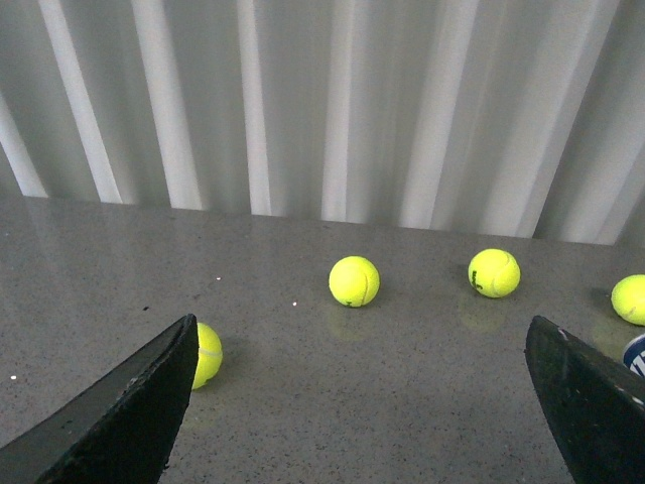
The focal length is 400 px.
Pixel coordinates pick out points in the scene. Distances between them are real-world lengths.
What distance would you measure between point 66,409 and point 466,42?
652 millimetres

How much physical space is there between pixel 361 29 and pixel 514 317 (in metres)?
0.459

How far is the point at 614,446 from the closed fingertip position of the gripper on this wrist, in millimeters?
55

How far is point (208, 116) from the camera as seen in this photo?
688 millimetres

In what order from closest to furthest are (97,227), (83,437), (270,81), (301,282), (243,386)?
(83,437) < (243,386) < (301,282) < (270,81) < (97,227)

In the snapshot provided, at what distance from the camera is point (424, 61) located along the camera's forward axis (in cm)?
60.8

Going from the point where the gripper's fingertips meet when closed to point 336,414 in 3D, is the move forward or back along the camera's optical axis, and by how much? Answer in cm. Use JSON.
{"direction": "forward", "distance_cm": 29.5}

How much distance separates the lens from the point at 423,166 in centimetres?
68.1

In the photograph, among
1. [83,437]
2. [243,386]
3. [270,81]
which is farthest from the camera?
[270,81]

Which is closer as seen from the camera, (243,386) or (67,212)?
(243,386)

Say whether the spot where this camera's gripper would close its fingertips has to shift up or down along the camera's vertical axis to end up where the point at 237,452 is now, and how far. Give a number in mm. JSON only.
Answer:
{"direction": "down", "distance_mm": 161}

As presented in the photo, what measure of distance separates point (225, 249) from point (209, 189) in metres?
0.170

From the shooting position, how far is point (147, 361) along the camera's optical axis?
0.260 ft

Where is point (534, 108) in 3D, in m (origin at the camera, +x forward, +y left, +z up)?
(0.623, -0.332, 0.218)

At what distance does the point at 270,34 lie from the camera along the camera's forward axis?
594 mm

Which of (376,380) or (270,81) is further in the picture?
(270,81)

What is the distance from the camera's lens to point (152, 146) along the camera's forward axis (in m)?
0.734

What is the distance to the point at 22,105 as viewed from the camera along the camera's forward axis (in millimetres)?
708

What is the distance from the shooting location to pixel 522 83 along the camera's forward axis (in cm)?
61.4

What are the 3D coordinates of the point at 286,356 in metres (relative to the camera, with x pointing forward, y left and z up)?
(0.459, 0.040, -0.124)

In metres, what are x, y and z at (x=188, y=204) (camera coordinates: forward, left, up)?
(0.774, 0.256, 0.084)

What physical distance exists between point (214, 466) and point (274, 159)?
1.617 feet

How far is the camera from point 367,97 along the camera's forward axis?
63.2 centimetres

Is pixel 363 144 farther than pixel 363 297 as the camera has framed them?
Yes

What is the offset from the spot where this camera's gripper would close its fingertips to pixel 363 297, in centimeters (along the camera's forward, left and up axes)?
(41.7, -4.4, -4.3)

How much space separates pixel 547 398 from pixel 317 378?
364 millimetres
